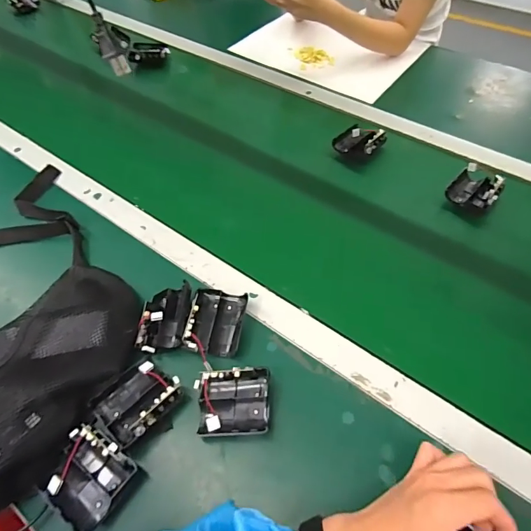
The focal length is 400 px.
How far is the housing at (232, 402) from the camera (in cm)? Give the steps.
Endpoints: (194, 388), (270, 388)
Physical size ≈ 8.3 cm
Size in pixels = 270 - 194 = 76 px
Distance = focal length * physical size / size in pixels = 400 * 8.3 / 76 = 43.7 cm
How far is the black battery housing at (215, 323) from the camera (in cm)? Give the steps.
Endpoints: (221, 291), (208, 354)
Physical size ≈ 8.1 cm
Size in pixels = sqrt((221 - 208)^2 + (354 - 291)^2) = 64 px
Distance = focal length * physical size / size in pixels = 400 * 8.1 / 64 = 50.6 cm
